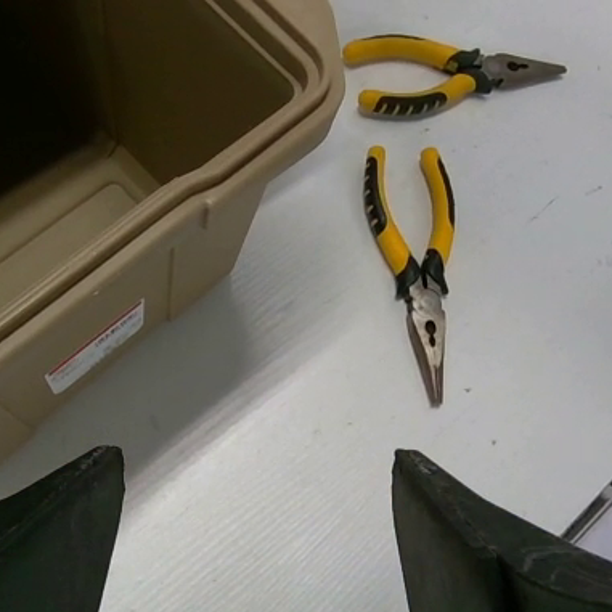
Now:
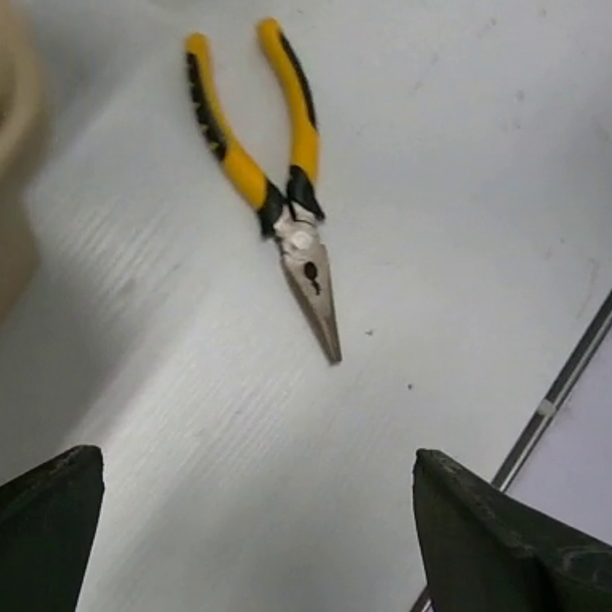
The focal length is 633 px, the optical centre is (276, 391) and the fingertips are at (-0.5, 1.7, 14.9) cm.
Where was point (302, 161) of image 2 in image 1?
[439, 246]
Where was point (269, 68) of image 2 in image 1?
[425, 180]
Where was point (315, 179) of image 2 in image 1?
[446, 262]
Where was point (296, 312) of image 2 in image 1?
[411, 358]
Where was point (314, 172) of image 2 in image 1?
[446, 257]
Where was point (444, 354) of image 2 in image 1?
[526, 423]
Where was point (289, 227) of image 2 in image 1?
[420, 291]
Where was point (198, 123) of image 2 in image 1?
[366, 205]
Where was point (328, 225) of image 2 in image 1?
[449, 298]
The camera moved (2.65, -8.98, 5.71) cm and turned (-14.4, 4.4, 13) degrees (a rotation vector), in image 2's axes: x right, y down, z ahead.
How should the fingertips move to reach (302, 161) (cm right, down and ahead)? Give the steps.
In image 1: (439, 246)
Lens distortion: small
Corrected for the turn = (439, 246) rotated by (14.4, -4.4, -13) degrees = (343, 38)
Shift in y = 38 - 161 = -123 px
Pixels from centre = 38 - 391 = -353 px
Depth = (focal length × move down - pixels from centre × move ahead) / shift = (633 × (-8.98) - (-353) × 5.71) / (-123) = (-5684.34 - (-2015.63)) / (-123) = -3668.71 / (-123) = 29.8 cm
Right of the camera = (x - centre x) × depth / focal length = (302 - 276) × 29.8 / 633 = 1.2 cm
Down from the camera = (y - centre y) × depth / focal length = (161 - 391) × 29.8 / 633 = -10.8 cm
From the fingertips = (right, down, depth) - fingertips = (1.2, -10.8, 29.8) - (-0.5, 1.7, 14.9) = (1.7, -12.5, 14.9) cm
Between the fingers? no
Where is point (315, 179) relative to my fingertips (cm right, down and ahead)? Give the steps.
In image 1: (446, 262)
Lens distortion: small
Corrected for the turn = (446, 262) rotated by (14.4, -4.4, -13) degrees = (354, 55)
Shift in y = 55 - 179 = -124 px
Pixels from centre = 55 - 391 = -336 px
Depth = (focal length × move down - pixels from centre × move ahead) / shift = (633 × (-8.98) - (-336) × 5.71) / (-124) = (-5684.34 - (-1918.56)) / (-124) = -3765.78 / (-124) = 30.4 cm
Right of the camera = (x - centre x) × depth / focal length = (315 - 276) × 30.4 / 633 = 1.9 cm
Down from the camera = (y - centre y) × depth / focal length = (179 - 391) × 30.4 / 633 = -10.2 cm
From the fingertips = (right, down, depth) - fingertips = (1.9, -10.2, 30.4) - (-0.5, 1.7, 14.9) = (2.4, -11.9, 15.5) cm
Between the fingers? no
